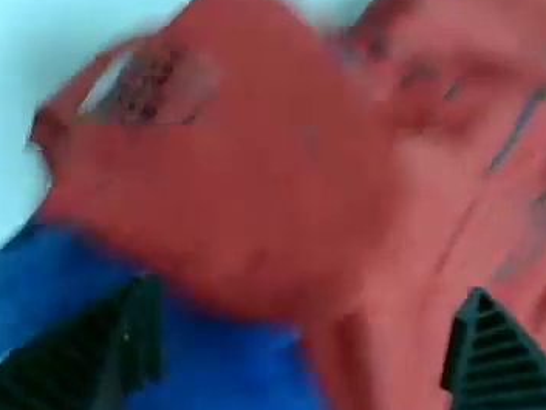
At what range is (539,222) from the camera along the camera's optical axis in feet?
0.876

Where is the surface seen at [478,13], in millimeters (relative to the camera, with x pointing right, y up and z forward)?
(79, 74, 282)

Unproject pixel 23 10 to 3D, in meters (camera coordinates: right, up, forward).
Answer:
(-0.110, 0.086, 0.300)

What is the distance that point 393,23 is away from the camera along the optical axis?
0.914ft

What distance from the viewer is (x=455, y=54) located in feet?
0.914

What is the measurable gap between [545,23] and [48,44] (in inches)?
7.98

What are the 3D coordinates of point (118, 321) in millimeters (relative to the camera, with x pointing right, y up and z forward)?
(-26, -19, 115)

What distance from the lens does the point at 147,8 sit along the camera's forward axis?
297 millimetres

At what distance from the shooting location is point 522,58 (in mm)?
278

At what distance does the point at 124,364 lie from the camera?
0.379ft

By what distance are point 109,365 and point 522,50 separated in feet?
0.740

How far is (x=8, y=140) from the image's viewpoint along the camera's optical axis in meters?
0.298

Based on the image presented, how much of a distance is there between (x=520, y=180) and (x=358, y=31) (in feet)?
0.279

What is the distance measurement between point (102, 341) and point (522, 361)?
2.48 inches

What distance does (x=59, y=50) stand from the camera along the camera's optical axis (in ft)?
0.980

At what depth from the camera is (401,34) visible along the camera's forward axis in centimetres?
27.8

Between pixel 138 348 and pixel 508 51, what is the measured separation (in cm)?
21.2
